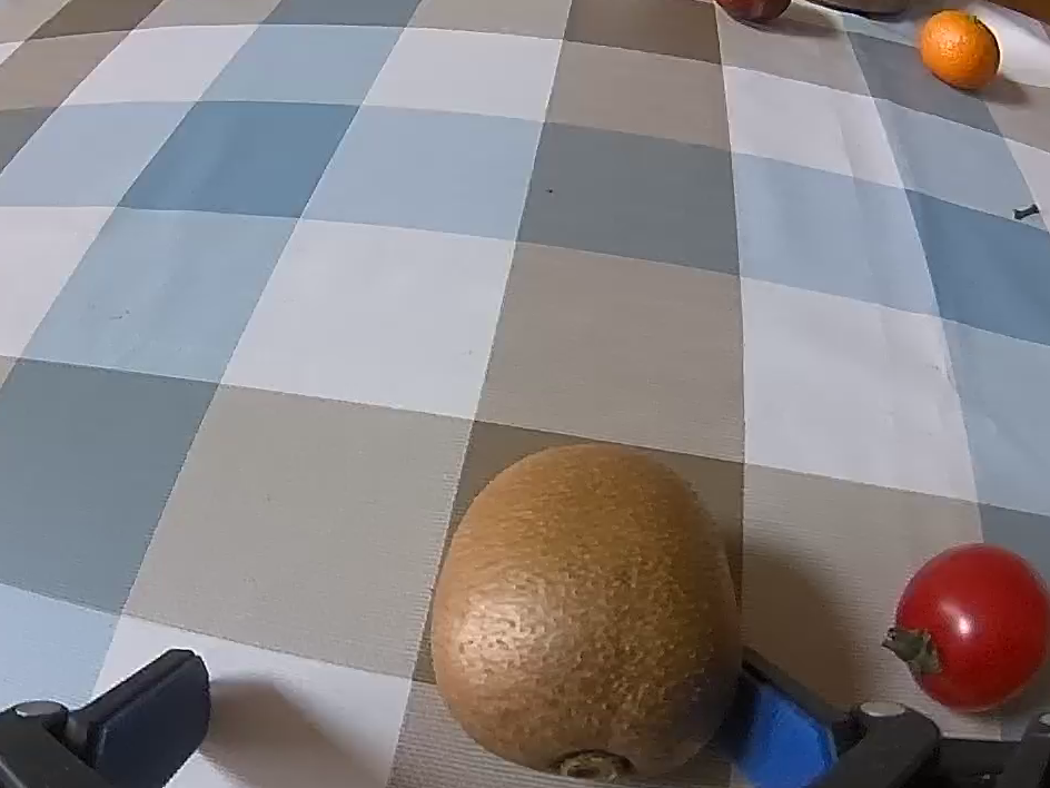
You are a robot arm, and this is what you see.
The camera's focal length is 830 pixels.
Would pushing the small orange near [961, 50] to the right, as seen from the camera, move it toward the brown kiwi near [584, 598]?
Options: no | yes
no
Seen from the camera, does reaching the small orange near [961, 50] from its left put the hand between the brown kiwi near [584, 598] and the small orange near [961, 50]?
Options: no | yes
yes
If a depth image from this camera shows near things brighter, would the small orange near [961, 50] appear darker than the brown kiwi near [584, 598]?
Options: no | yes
yes
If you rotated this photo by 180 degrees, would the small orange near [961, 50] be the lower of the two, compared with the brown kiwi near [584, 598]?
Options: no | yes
yes
